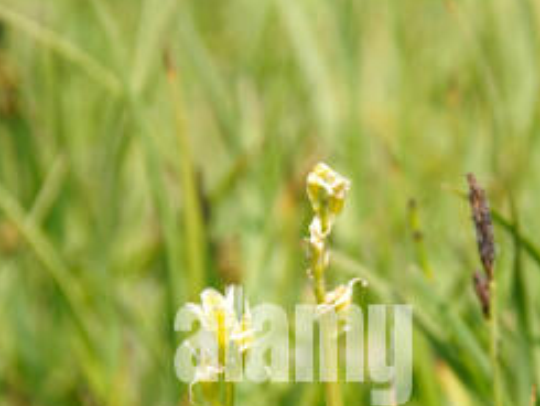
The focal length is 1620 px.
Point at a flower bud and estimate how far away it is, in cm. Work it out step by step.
Location: (327, 193)
Endpoints: (325, 164), (327, 230)
Apparent span = √((327 − 325)² + (230 − 164)²) = 66 px
Actual span ≈ 1.1 cm
Distance = focal length × actual span / apparent span = 1620 × 1.1 / 66 = 27.0 cm
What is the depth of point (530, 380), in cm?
33.4
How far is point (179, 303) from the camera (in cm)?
37.2
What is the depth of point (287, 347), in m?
0.37
